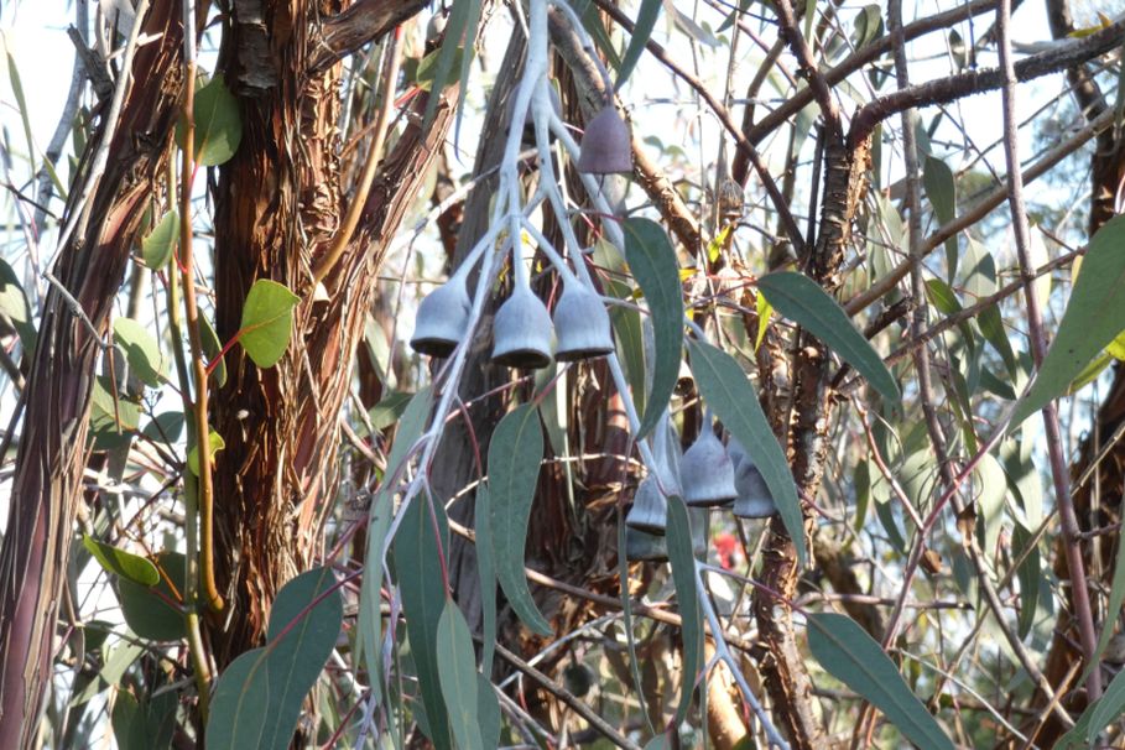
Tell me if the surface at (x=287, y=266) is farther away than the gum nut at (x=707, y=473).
yes
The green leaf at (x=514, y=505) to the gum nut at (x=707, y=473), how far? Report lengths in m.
Straight line: 0.070 m.
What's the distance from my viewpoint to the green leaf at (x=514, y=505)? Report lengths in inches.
Roughly 25.8 in from the viewpoint.
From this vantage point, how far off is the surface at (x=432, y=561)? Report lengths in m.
It's roughly 0.666 m from the lens.
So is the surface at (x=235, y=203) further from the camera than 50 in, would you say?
no
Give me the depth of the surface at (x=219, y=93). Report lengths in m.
Roughly 0.757 m from the viewpoint.
